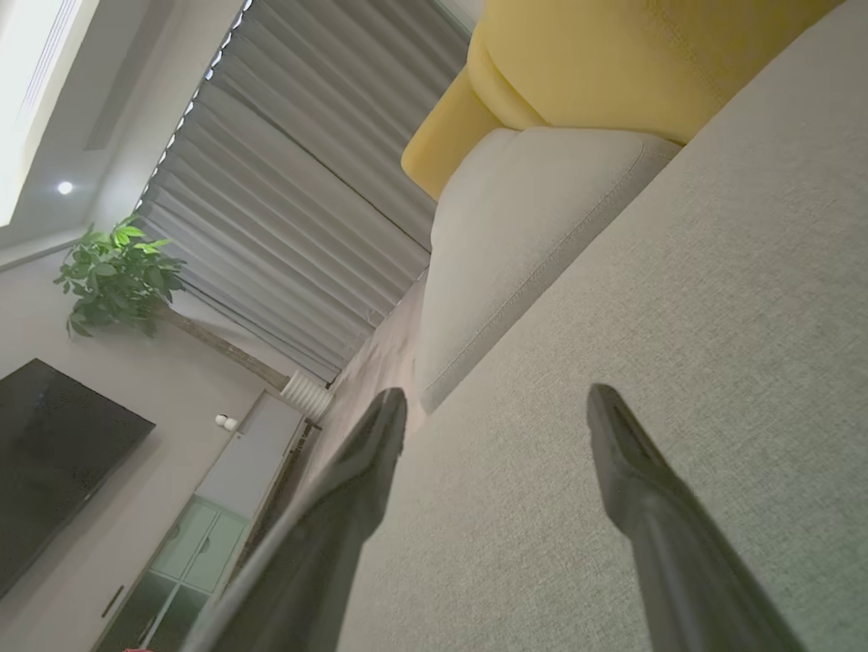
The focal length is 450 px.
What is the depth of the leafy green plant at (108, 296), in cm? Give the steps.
Actual size ≈ 74.7 cm
Opposite edges: (84, 335), (144, 240)
Size in the image = √((144 - 84)² + (335 - 240)²) = 112 px
Depth = focal length · actual size / size in the image = 450 · 74.7 / 112 = 300.1 cm
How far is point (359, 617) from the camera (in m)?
0.344
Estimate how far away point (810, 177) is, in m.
0.241
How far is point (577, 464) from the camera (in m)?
0.249
